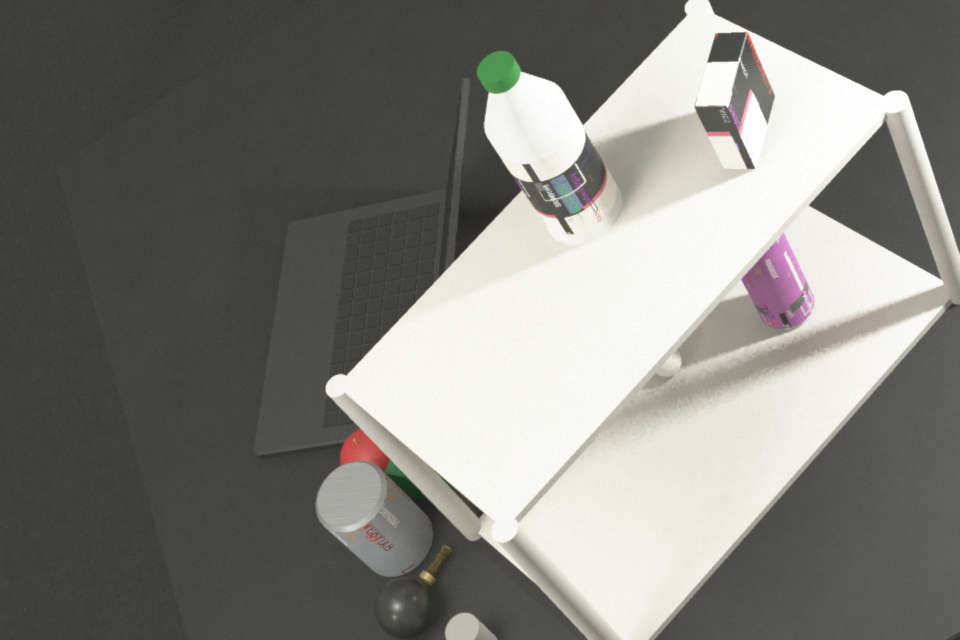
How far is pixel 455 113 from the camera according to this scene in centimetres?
191.2

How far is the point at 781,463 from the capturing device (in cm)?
149.8

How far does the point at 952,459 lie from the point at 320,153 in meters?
0.85

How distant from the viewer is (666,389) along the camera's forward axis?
1.59m

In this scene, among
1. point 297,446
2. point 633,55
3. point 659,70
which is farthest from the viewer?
point 633,55

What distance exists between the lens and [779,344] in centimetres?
156.5

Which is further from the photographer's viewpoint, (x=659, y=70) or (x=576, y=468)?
(x=576, y=468)

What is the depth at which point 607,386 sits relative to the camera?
127.6cm

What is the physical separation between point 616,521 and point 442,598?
0.601 ft

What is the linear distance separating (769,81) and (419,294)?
0.53 meters

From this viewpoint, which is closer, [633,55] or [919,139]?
[919,139]

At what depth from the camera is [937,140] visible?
63.93 inches

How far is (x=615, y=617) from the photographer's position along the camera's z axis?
4.870 feet

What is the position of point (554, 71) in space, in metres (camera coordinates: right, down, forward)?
(0.084, -0.279, 1.883)

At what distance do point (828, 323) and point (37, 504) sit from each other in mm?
1898

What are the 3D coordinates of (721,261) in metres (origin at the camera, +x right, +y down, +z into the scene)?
(0.187, -0.045, 1.294)

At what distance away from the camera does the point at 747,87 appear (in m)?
1.30
